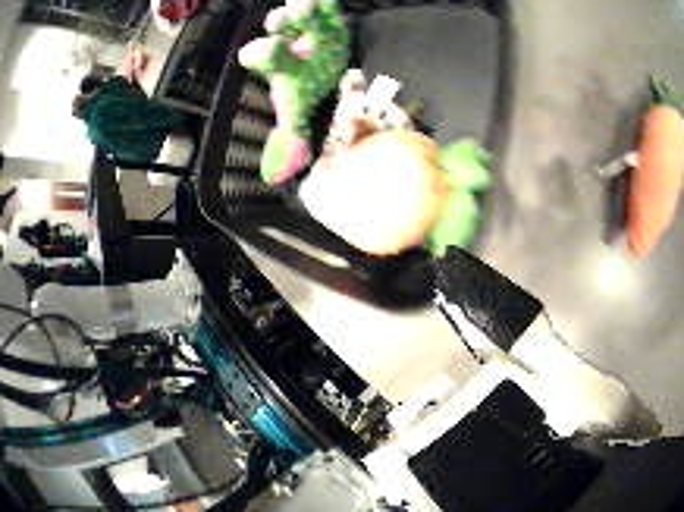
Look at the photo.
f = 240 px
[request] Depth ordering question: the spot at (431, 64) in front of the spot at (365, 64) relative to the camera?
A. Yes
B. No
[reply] A
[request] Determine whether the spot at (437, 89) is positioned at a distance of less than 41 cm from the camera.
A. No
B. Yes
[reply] B
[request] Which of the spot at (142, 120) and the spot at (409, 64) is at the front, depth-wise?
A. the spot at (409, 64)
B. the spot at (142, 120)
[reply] A
